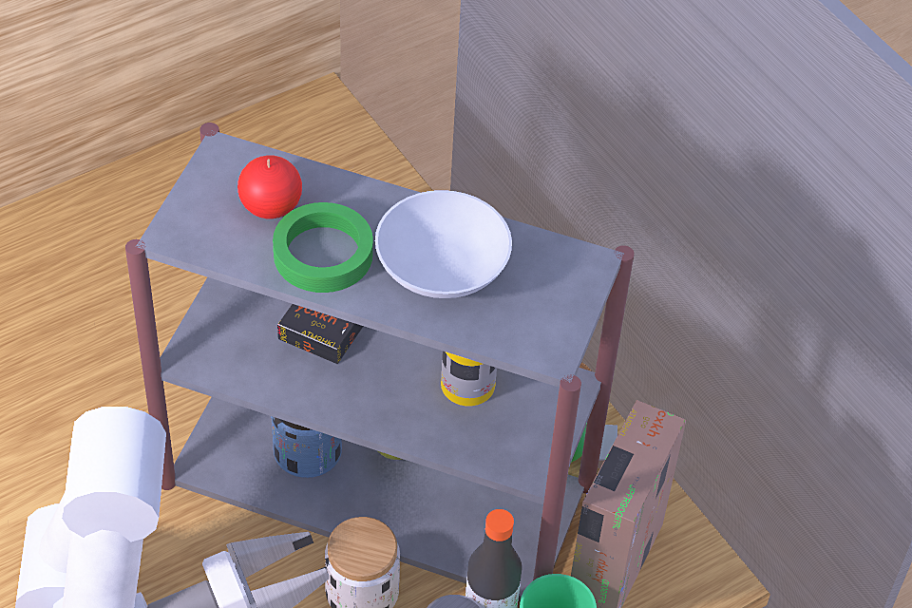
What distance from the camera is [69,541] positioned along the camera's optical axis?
6.755ft

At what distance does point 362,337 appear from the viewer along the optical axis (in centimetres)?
223.1

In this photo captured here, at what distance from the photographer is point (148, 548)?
230.6cm

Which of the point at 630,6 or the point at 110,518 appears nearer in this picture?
the point at 110,518

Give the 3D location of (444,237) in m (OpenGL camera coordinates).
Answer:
(-0.013, 0.070, -2.042)

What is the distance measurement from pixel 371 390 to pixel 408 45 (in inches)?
71.82

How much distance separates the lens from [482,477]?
2115mm

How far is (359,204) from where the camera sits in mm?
2073

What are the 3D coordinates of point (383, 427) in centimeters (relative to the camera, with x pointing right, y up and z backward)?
(-8.1, -13.8, -215.2)

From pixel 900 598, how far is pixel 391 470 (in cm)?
113.1

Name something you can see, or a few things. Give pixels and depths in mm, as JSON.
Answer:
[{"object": "box", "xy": [627, 503], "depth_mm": 2109}, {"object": "jar", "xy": [362, 564], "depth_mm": 2183}]

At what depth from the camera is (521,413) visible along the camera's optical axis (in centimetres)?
217.2

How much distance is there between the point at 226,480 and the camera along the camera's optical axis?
7.730 feet

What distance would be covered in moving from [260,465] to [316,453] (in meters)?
0.091

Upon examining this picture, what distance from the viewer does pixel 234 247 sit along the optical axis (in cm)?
202.8

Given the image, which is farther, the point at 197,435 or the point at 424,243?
the point at 197,435

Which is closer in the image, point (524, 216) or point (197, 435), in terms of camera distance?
point (197, 435)

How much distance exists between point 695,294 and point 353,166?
1.669 feet
